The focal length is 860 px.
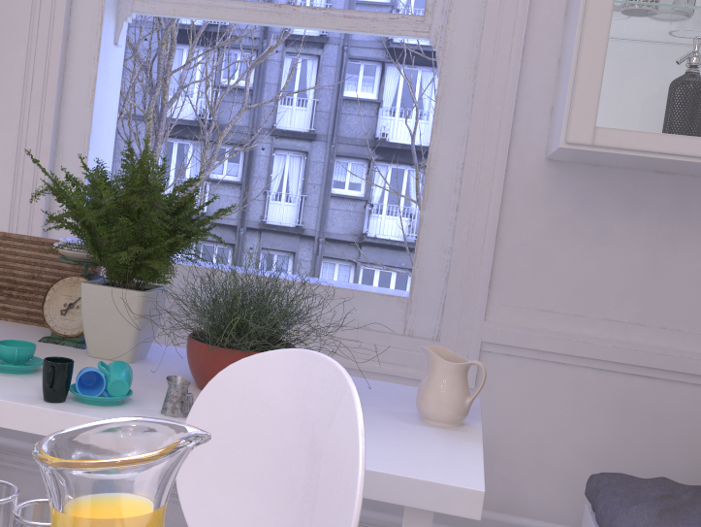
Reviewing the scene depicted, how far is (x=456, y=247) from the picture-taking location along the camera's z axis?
2402 millimetres

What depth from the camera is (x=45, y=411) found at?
1.51 metres

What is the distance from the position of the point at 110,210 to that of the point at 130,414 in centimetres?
54

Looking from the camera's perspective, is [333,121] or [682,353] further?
[333,121]

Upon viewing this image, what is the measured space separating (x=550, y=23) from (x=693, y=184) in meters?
0.57

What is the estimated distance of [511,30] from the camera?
2.35m

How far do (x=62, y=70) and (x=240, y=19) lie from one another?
0.56 meters

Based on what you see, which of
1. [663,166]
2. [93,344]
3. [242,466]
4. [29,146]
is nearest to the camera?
[242,466]

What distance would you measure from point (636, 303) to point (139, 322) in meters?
1.31

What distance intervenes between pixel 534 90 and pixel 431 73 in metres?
3.42

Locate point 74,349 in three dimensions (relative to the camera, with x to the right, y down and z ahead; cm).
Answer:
(-66, 21, 203)

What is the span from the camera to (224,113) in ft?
19.3

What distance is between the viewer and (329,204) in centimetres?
582

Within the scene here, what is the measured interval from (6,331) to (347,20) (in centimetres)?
131

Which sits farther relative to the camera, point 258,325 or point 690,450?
point 690,450

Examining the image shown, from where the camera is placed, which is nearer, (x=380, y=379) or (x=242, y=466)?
(x=242, y=466)

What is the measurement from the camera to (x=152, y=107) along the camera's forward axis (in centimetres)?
405

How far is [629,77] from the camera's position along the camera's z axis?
194 cm

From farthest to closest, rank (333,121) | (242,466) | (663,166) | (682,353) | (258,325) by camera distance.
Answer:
(333,121)
(682,353)
(663,166)
(258,325)
(242,466)

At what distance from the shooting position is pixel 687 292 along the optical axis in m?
2.33

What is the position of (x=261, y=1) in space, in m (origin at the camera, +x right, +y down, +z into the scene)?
(-0.27, -0.80, 2.59)

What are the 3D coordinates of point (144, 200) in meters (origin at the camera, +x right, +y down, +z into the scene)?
(-0.44, -0.14, 1.83)

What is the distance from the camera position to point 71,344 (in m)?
2.06
